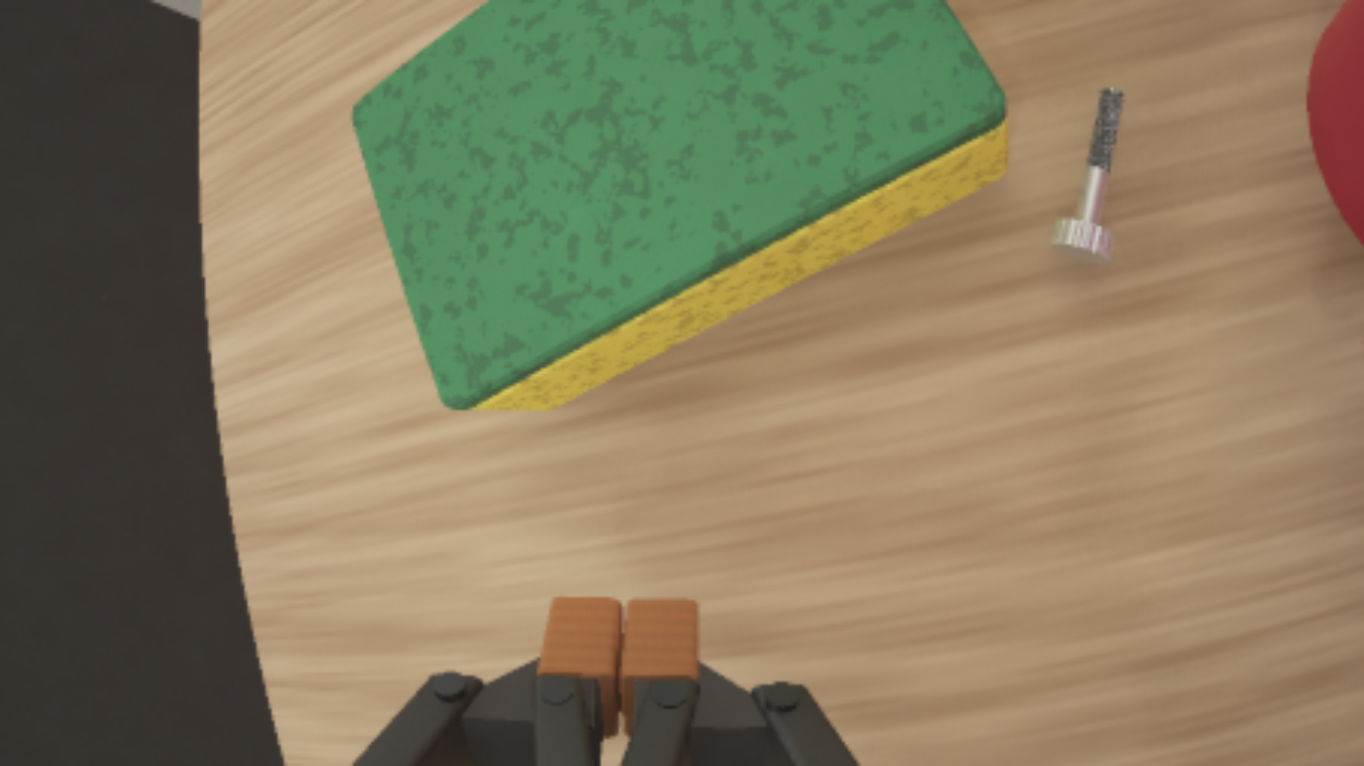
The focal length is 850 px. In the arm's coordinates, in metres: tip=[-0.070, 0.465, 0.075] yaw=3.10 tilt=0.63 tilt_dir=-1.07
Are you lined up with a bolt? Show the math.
Bolt: at (1084, 230)
Spot straight below the gripper: (722, 580)
Gap right in the picture ≈ 0.072 m
Gap up in the picture ≈ 0.069 m
Picture right, in the arm's axes = (cos(yaw), sin(yaw)) = (cos(3.10), sin(3.10)) = (-0.999, 0.042)
Picture up, in the arm's axes = (-sin(yaw), cos(yaw)) = (-0.042, -0.999)
Move = gap right * picture right + gap up * picture up = 0.072 * (-0.999, 0.042) + 0.069 * (-0.042, -0.999) = (-0.075, -0.066) m
Target = tip + move = (-0.070, 0.465) + (-0.075, -0.066) = (-0.145, 0.399) m
Distance to move = sqrt((-0.075)^2 + (-0.066)^2) = 0.100 m
Lined up (within 0.02 m)? 0.100 >= 0.02, so no
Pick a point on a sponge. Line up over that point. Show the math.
Sponge: at (674, 125)
Spot straight below the gripper: (722, 580)
Gap right in the picture ≈ 0.002 m
Gap up in the picture ≈ 0.085 m
Picture right, in the arm's axes = (cos(yaw), sin(yaw)) = (cos(3.10), sin(3.10)) = (-0.999, 0.042)
Picture up, in the arm's axes = (-sin(yaw), cos(yaw)) = (-0.042, -0.999)
Move = gap right * picture right + gap up * picture up = 0.002 * (-0.999, 0.042) + 0.085 * (-0.042, -0.999) = (-0.006, -0.085) m
Target = tip + move = (-0.070, 0.465) + (-0.006, -0.085) = (-0.076, 0.380) m
Distance to move = sqrt((-0.006)^2 + (-0.085)^2) = 0.085 m
Lined up already (within 0.02 m)? 0.085 >= 0.02, so no
